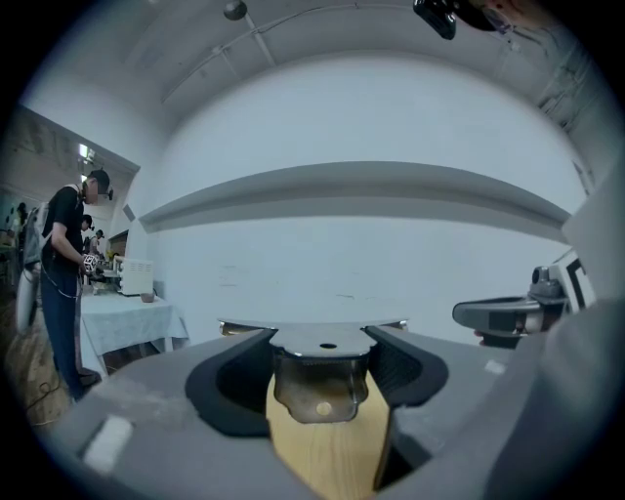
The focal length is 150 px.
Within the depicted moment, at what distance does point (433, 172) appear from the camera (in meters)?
0.429

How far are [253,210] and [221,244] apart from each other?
0.281 metres

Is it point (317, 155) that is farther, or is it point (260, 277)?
point (260, 277)

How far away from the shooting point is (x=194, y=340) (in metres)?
0.747

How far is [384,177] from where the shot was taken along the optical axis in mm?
526

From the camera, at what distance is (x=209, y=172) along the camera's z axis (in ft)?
2.200

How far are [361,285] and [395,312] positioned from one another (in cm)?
17.4

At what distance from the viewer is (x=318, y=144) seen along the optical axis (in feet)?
1.679

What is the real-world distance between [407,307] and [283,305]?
519 millimetres

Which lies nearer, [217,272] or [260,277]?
[260,277]

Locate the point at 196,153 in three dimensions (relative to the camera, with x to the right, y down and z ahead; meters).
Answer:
(-0.853, -0.708, 0.770)

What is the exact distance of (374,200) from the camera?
58.6 cm

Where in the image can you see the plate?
(322, 339)

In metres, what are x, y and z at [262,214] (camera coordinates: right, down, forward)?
(-0.272, -0.193, 0.718)

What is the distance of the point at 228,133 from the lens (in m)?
0.702

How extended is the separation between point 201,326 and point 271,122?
4.157ft

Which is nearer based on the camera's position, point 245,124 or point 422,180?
point 422,180

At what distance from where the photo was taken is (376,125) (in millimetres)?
466
